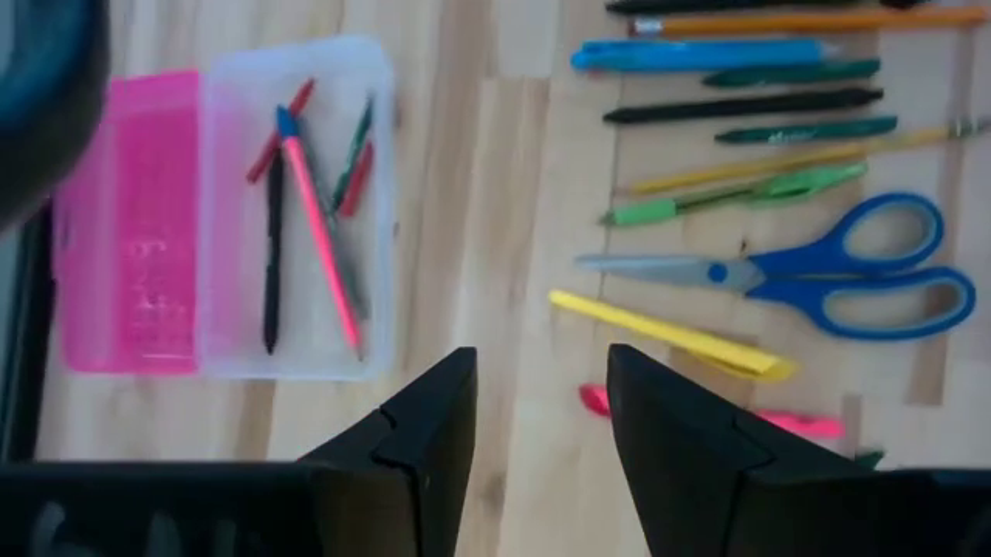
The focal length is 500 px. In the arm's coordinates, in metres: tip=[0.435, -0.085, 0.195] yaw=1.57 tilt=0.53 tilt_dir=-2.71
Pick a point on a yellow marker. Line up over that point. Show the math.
Yellow marker: pixel (737, 358)
Going straight down, the gripper lands at: (595, 355)
Gap right in the picture ≈ 0.077 m
Gap up in the picture ≈ -0.001 m
Picture right, in the arm's axes = (cos(yaw), sin(yaw)) = (cos(1.57), sin(1.57)) = (0.001, 1.000)
Picture up, in the arm's axes = (-sin(yaw), cos(yaw)) = (-1.000, 0.001)
Move = gap right * picture right + gap up * picture up = 0.077 * (0.001, 1.000) + (-0.001) * (-1.000, 0.001) = (0.001, 0.077) m
New position = tip + move = (0.435, -0.085) + (0.001, 0.077) = (0.436, -0.008) m
Distance to move = sqrt(0.001^2 + 0.077^2) = 0.077 m
Lined up before the move (within 0.02 m)? 0.077 >= 0.02, so no
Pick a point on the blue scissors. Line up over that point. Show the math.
Blue scissors: pixel (799, 276)
Going straight down, the gripper lands at: (595, 355)
Gap right in the picture ≈ 0.111 m
Gap up in the picture ≈ 0.043 m
Picture right, in the arm's axes = (cos(yaw), sin(yaw)) = (cos(1.57), sin(1.57)) = (0.001, 1.000)
Picture up, in the arm's axes = (-sin(yaw), cos(yaw)) = (-1.000, 0.001)
Move = gap right * picture right + gap up * picture up = 0.111 * (0.001, 1.000) + 0.043 * (-1.000, 0.001) = (-0.043, 0.111) m
New position = tip + move = (0.435, -0.085) + (-0.043, 0.111) = (0.392, 0.026) m
Distance to move = sqrt((-0.043)^2 + 0.111^2) = 0.119 m
Lined up before the move (within 0.02 m)? 0.119 >= 0.02, so no
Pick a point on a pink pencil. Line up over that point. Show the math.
Pink pencil: pixel (287, 123)
Going straight down, the gripper lands at: (595, 355)
Gap right in the picture ≈ -0.205 m
Gap up in the picture ≈ 0.160 m
Picture right, in the arm's axes = (cos(yaw), sin(yaw)) = (cos(1.57), sin(1.57)) = (0.001, 1.000)
Picture up, in the arm's axes = (-sin(yaw), cos(yaw)) = (-1.000, 0.001)
Move = gap right * picture right + gap up * picture up = -0.205 * (0.001, 1.000) + 0.160 * (-1.000, 0.001) = (-0.160, -0.205) m
New position = tip + move = (0.435, -0.085) + (-0.160, -0.205) = (0.275, -0.290) m
Distance to move = sqrt((-0.160)^2 + (-0.205)^2) = 0.260 m
Lined up before the move (within 0.02 m)? 0.260 >= 0.02, so no
